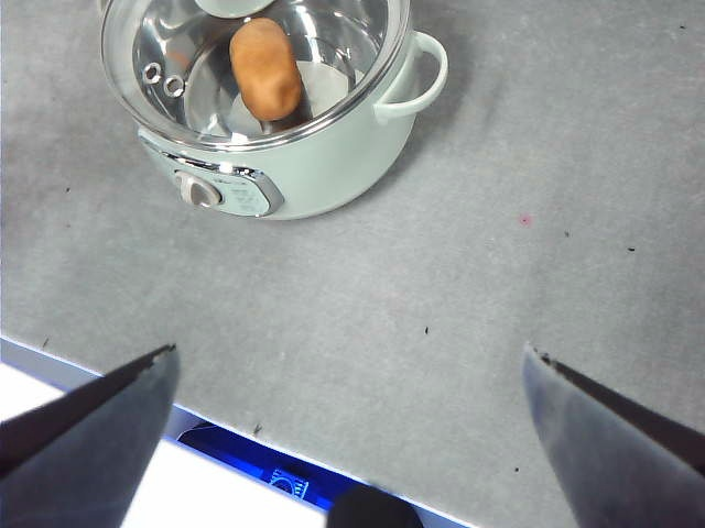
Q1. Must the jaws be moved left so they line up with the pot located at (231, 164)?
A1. Yes.

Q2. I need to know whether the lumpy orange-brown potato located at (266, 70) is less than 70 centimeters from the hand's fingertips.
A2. Yes.

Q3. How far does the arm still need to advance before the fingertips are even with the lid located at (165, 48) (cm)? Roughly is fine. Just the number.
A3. 34

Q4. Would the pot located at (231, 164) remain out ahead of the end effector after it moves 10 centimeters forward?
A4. Yes.

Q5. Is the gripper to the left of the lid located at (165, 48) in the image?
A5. No.

